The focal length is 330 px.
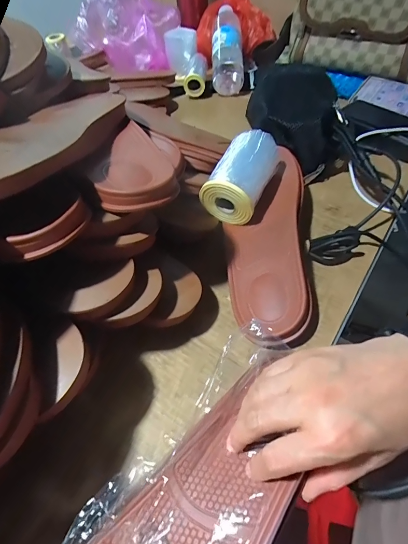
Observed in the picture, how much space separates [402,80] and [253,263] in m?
0.474

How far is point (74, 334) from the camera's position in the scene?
25.0cm

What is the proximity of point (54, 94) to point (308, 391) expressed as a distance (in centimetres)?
40.4

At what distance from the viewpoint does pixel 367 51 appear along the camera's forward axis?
591 millimetres

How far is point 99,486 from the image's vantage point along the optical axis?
26.9 cm

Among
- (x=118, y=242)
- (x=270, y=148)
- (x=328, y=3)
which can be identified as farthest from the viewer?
(x=328, y=3)

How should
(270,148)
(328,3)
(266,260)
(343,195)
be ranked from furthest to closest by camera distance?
(328,3)
(343,195)
(270,148)
(266,260)

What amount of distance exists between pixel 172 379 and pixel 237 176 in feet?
0.751

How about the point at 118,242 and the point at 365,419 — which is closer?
the point at 365,419

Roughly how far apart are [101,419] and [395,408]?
234 mm

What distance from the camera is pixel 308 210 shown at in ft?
1.437

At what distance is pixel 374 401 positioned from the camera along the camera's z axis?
0.659ft

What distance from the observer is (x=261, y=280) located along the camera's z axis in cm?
34.9

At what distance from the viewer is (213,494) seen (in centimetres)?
24.4

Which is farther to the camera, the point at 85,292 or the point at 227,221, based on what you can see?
the point at 227,221

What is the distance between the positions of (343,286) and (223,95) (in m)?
0.497

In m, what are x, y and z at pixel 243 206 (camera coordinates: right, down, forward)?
(0.046, -0.075, 0.371)

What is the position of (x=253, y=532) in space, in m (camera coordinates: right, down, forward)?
(0.033, 0.175, 0.225)

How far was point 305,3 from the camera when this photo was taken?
1.932ft

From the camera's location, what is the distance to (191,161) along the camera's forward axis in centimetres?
44.7

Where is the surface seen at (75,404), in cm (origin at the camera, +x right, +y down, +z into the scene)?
(-11.5, 11.8, 29.4)

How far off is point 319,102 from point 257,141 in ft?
0.467

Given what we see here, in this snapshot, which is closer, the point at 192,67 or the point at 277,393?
the point at 277,393
